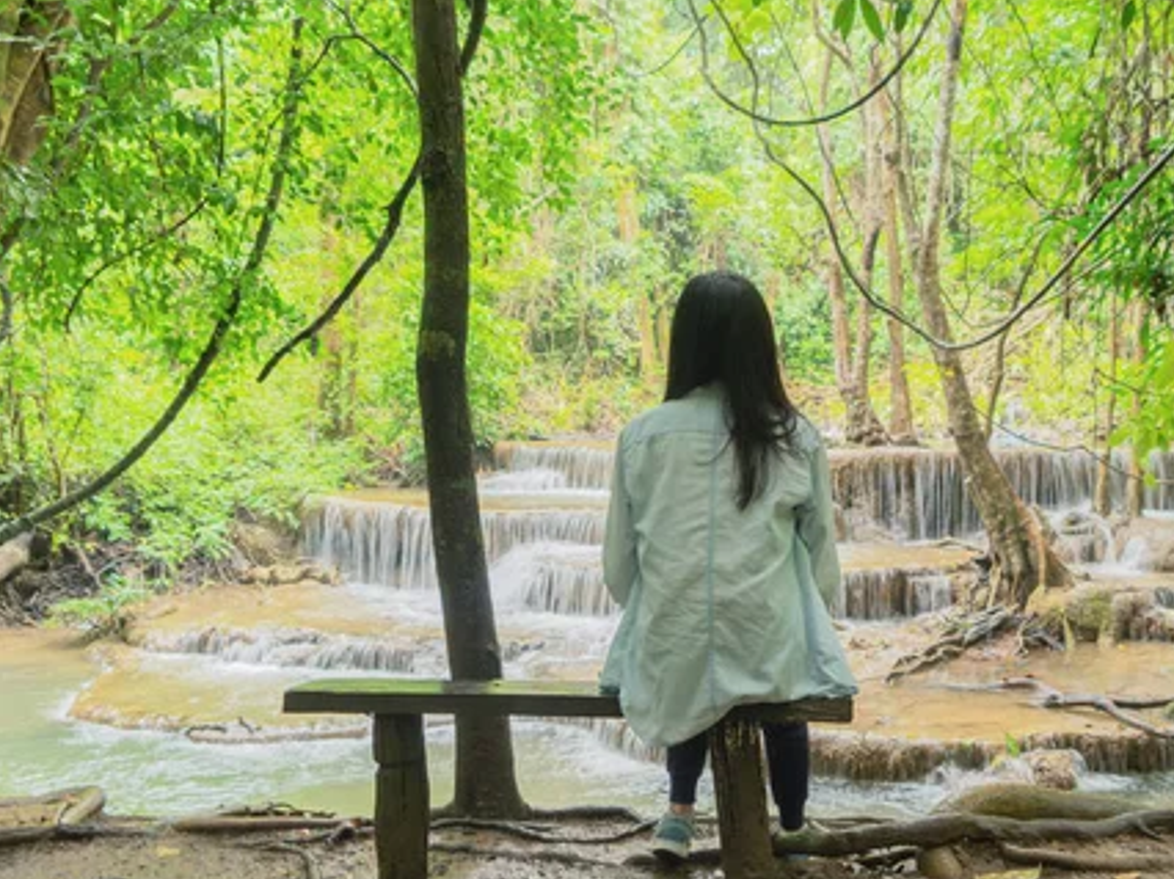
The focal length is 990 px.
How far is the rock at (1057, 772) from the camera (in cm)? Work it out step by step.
Opposite edges: (1025, 764), (1084, 764)
Actual span ≈ 37.4 cm
Span in the image = 1084 − 1025 = 59 px
Distance = focal length × actual span ÷ span in the image = 990 × 37.4 ÷ 59 = 627.6 cm
